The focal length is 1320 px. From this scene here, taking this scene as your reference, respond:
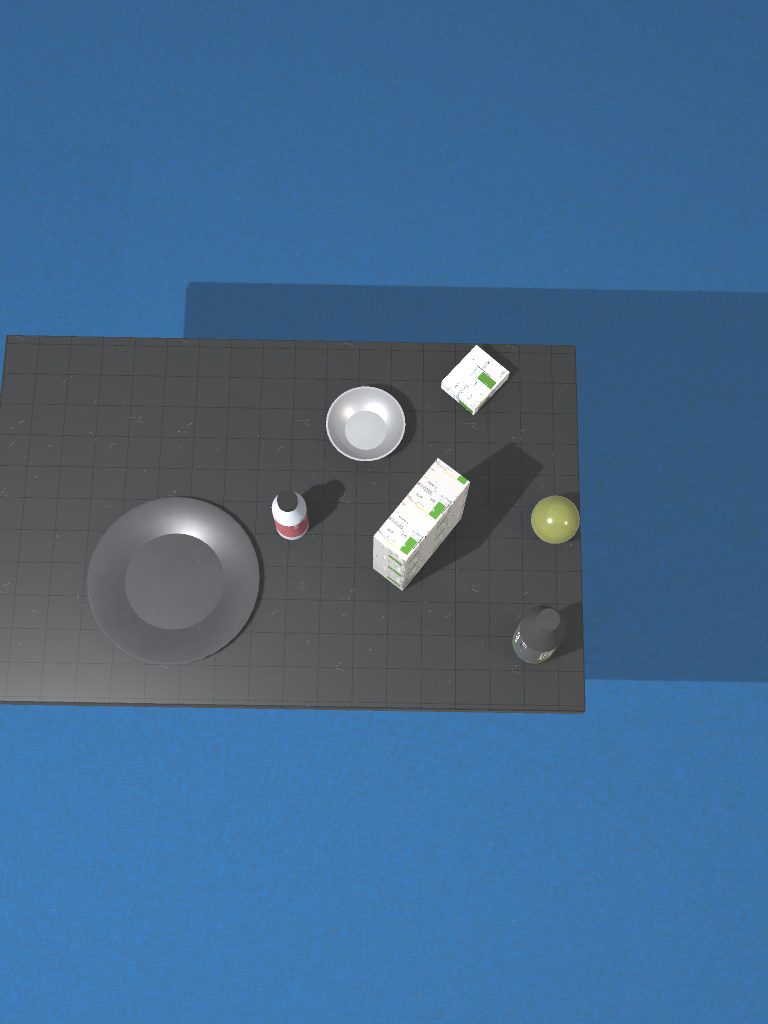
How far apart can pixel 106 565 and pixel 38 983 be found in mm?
1190

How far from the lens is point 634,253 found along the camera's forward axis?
10.542 ft

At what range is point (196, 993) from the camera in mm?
2731

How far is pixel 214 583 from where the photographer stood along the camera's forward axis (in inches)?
79.14

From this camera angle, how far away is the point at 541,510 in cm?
198.6

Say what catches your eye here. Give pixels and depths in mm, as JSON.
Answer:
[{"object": "box", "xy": [419, 524], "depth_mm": 1847}]

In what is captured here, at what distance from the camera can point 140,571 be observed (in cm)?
201.4

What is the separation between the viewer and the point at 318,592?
201.2 centimetres

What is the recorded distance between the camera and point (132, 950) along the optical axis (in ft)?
9.034

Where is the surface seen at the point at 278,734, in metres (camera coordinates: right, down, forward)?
(-0.230, 0.486, 2.881)

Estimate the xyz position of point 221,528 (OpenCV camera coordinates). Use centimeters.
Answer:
(-25.0, 2.5, 202.6)

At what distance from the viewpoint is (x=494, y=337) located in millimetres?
3148

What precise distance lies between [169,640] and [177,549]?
143 millimetres

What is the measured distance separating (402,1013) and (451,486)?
4.518 feet

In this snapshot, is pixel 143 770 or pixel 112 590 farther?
pixel 143 770

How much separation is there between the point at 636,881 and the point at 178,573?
4.430 ft

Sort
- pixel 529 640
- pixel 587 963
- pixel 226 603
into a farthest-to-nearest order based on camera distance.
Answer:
pixel 587 963, pixel 226 603, pixel 529 640

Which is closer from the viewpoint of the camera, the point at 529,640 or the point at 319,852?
the point at 529,640
